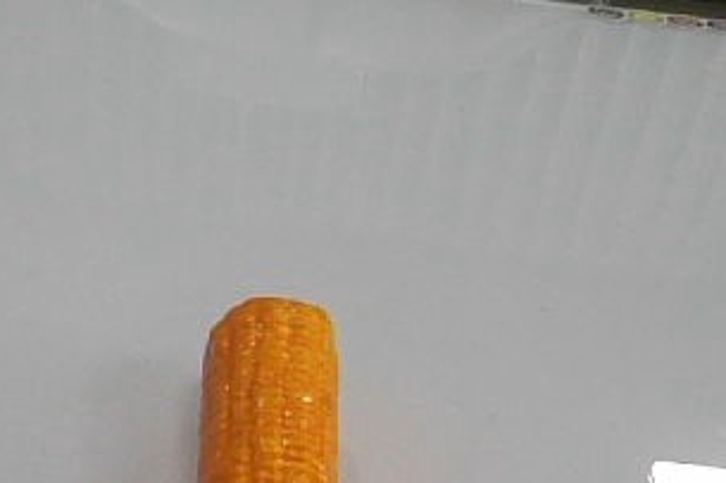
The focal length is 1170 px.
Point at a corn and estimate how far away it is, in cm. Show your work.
Position in the image: (272, 436)
Edge pixels: (198, 469), (339, 469)
Apparent size = 339 - 198 = 141 px
Real size ≈ 4.0 cm
Distance = focal length × real size / apparent size = 1170 × 4.0 / 141 = 33.2 cm
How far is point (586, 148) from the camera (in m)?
0.628
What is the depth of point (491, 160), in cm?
60.1
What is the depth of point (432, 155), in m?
0.600
